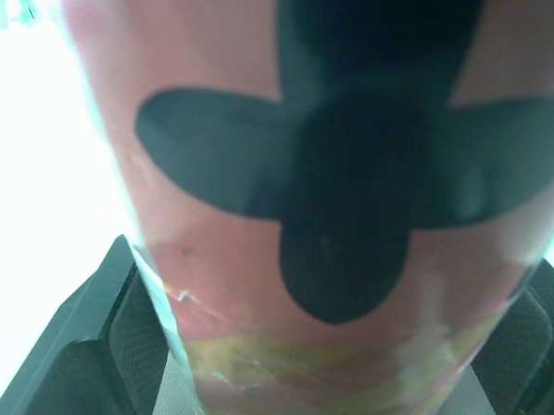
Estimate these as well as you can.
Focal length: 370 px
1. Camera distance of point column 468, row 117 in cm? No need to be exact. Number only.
5
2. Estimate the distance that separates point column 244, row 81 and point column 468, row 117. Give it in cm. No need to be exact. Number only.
3
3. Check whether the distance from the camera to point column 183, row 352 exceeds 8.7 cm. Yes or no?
no
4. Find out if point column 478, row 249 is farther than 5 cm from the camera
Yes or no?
yes
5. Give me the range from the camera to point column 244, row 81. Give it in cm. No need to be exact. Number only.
5
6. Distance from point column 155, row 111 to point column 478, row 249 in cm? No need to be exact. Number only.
6
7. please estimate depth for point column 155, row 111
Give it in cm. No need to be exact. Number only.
5
